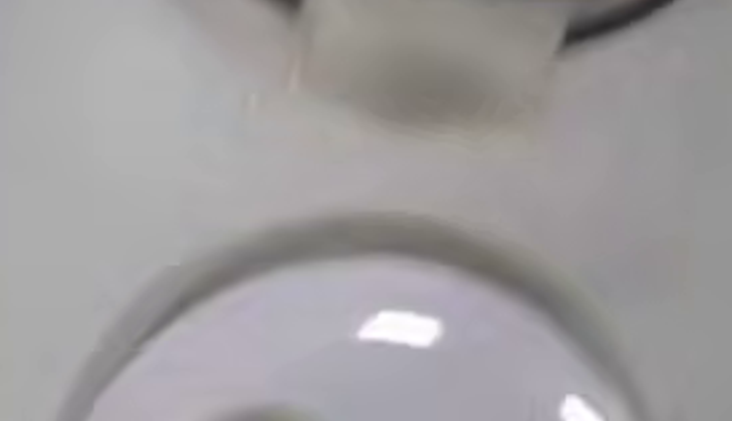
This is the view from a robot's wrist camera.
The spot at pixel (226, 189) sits 0.458 meters from the camera.
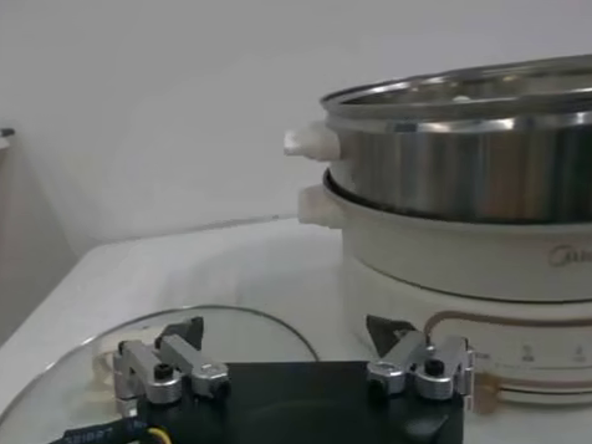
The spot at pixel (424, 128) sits 0.251 meters from the camera.
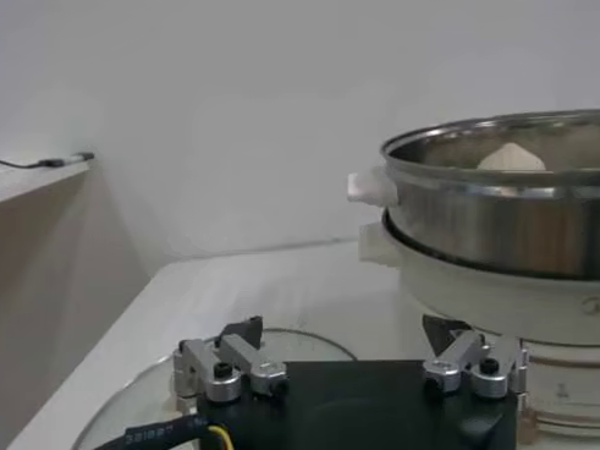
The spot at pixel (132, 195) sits 0.736 meters from the camera.
